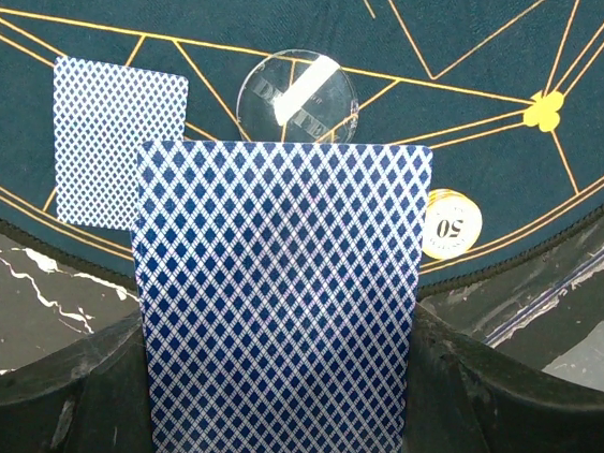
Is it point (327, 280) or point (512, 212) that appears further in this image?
point (512, 212)

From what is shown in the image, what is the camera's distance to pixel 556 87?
0.860 ft

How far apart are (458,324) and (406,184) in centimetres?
25.5

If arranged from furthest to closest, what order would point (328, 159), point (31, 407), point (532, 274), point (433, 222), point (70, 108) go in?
point (532, 274), point (433, 222), point (70, 108), point (328, 159), point (31, 407)

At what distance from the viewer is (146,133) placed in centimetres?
24.0

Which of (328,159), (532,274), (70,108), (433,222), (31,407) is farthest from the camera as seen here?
(532,274)

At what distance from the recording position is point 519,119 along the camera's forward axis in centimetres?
26.7

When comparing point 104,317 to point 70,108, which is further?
point 104,317

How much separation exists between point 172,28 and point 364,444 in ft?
0.66

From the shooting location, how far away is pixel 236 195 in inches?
3.75

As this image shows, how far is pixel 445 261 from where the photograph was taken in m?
0.30

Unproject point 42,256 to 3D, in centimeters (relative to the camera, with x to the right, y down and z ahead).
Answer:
(-15.1, 1.7, 26.5)

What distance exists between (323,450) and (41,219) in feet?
0.69

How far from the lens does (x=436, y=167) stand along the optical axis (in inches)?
10.66

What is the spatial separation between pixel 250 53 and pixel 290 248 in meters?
0.16

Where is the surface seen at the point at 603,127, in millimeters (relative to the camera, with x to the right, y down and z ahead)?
(179, -59, 277)

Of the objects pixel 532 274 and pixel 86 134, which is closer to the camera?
pixel 86 134

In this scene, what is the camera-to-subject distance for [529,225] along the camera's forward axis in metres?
0.30

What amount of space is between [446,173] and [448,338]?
0.19m

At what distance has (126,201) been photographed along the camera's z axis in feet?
0.83

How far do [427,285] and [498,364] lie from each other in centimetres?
22.5

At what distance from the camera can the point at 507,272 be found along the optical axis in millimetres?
313

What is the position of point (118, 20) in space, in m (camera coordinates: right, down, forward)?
(-0.087, -0.097, 0.220)
